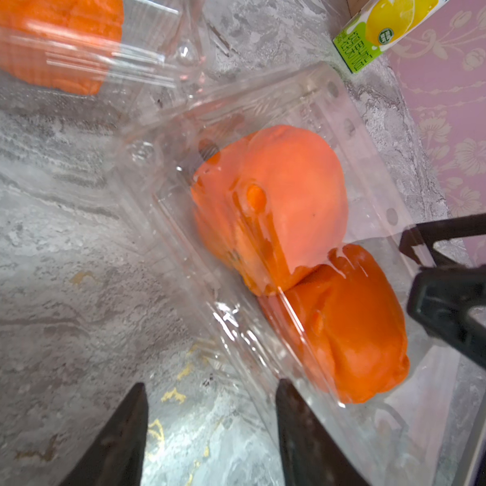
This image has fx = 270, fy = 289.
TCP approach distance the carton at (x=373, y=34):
27.4 cm.
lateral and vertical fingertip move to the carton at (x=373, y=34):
16.4 cm right, then 13.7 cm up.
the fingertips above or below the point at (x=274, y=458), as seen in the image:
Above.
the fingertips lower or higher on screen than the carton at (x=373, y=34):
Lower.
